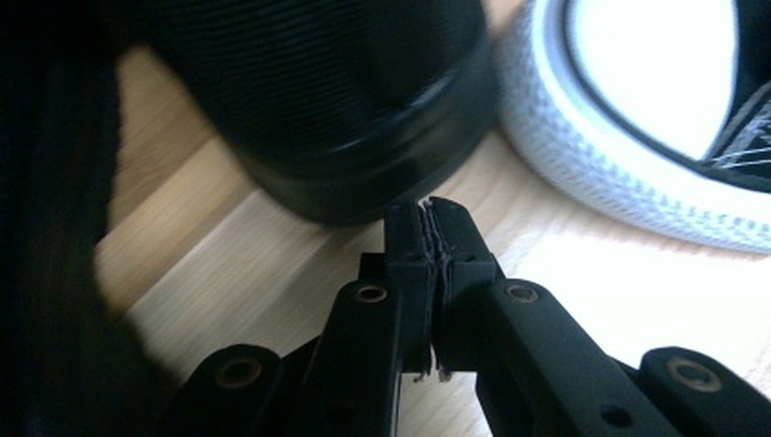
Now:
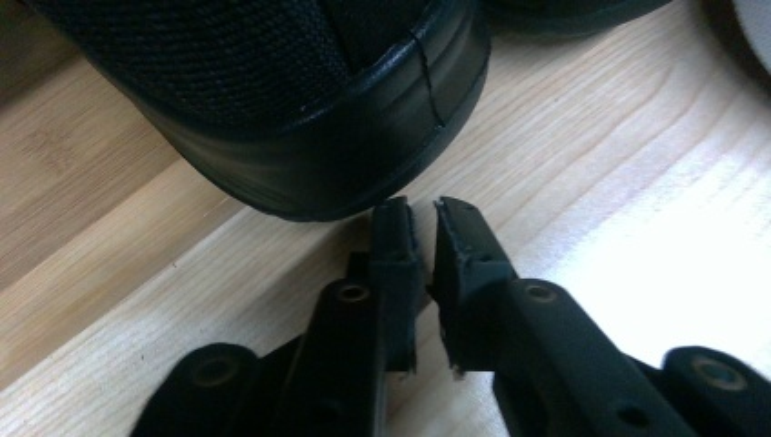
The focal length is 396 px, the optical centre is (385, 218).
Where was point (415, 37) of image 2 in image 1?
moved
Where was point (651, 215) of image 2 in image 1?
hidden
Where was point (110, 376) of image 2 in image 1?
out of view
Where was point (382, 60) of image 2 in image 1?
moved
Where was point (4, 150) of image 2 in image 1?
out of view
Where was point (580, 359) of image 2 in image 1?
on the gripper
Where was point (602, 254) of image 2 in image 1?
hidden
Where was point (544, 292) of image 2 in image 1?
on the gripper
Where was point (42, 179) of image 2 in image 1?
out of view
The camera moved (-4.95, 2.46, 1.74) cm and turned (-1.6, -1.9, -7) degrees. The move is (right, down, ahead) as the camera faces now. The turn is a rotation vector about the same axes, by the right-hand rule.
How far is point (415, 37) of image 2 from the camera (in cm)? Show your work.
Same point in image 1: it moved, so can't triangulate
Depth by eye ~ 7.2 cm
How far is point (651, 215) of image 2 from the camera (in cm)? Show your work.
Same point in image 1: hidden, so can't triangulate
Depth by eye ~ 11.3 cm
